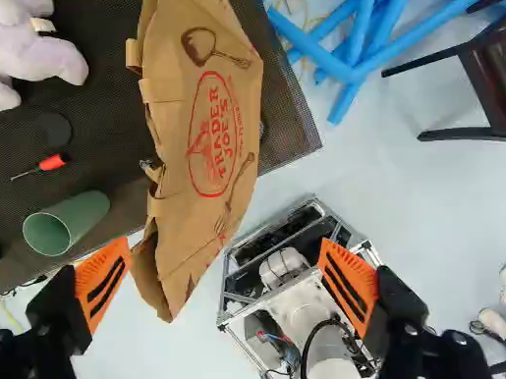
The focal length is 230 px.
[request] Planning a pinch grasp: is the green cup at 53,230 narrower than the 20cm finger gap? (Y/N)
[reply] Y
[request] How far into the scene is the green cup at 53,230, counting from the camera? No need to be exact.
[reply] 48cm
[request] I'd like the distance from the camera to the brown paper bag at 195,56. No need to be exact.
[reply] 27cm
